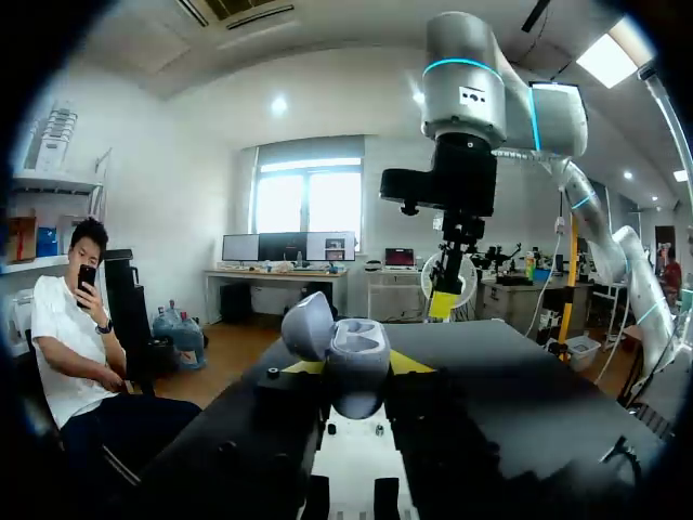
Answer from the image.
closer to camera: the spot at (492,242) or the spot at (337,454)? spot at (337,454)
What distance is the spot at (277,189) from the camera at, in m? 3.00
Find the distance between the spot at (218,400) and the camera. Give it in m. 0.27
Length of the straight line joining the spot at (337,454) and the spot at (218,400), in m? 0.21
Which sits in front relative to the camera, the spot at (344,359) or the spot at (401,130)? spot at (344,359)
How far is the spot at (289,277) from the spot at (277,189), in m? 1.56
